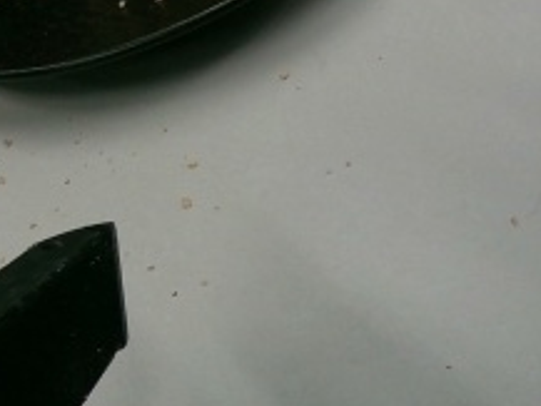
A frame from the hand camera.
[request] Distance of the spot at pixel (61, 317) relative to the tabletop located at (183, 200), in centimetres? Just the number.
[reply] 8
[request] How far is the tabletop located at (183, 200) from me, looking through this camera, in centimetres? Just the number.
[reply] 15
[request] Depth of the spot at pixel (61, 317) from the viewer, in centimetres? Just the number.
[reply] 8
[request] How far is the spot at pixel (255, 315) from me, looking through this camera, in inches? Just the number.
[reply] 5
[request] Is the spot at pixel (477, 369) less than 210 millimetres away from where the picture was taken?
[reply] yes
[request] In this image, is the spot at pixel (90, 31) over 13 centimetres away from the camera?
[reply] yes
